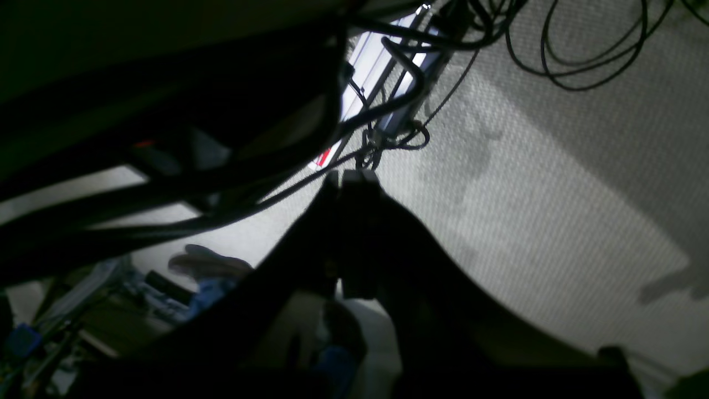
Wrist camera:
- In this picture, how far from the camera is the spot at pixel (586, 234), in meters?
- 0.584 m.
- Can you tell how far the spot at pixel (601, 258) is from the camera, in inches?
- Looks like 23.6 in.
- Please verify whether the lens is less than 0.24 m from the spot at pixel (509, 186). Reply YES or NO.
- NO
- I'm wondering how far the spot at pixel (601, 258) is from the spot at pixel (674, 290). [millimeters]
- The distance is about 153 mm.
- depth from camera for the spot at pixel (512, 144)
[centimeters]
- About 53.6 cm from the camera.
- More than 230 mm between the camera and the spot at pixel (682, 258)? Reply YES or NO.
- YES
